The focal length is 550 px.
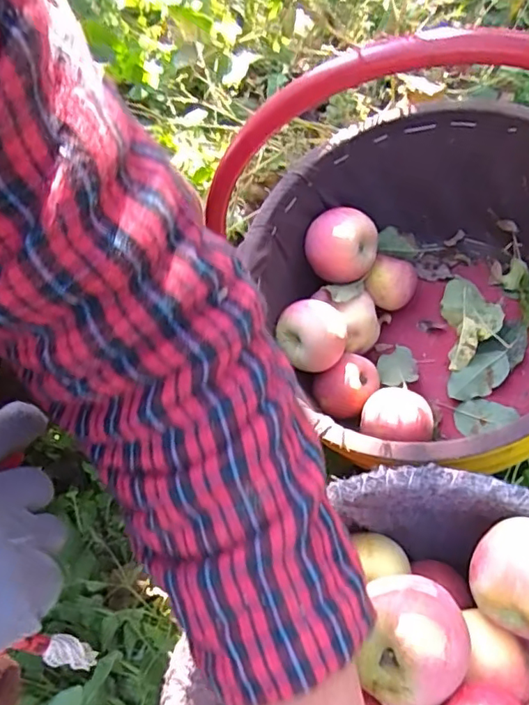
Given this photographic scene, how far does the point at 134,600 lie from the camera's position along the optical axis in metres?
0.547

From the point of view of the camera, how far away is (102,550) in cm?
59.6

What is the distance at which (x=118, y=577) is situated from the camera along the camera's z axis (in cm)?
56.4

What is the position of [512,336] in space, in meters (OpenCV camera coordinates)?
(0.289, -0.018, 0.611)

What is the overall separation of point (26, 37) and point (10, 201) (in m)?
0.047

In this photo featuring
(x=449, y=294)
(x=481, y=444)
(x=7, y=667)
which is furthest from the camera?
(x=449, y=294)

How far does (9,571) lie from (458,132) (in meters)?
0.582

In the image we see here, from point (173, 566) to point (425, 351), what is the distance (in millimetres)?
473

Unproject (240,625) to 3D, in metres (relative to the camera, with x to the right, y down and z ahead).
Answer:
(-0.010, 0.122, 0.235)

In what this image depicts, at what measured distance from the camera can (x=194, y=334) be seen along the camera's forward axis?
23.1 cm

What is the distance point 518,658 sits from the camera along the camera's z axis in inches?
14.51

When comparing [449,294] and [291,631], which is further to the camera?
[449,294]

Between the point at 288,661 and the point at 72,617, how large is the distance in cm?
41.1

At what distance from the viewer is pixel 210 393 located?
0.781 feet

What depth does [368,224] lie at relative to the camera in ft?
2.014

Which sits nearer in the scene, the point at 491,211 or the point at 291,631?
the point at 291,631

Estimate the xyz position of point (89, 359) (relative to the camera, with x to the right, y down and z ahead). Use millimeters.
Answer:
(-65, 4, 220)

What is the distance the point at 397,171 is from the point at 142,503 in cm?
52.4

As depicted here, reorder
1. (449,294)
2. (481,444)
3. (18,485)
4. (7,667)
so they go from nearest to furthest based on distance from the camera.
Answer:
(18,485)
(7,667)
(481,444)
(449,294)

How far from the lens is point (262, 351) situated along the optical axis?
257 mm

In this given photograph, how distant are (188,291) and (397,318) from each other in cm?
49.9

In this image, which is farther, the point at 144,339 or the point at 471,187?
the point at 471,187

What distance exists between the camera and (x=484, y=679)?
0.346 metres
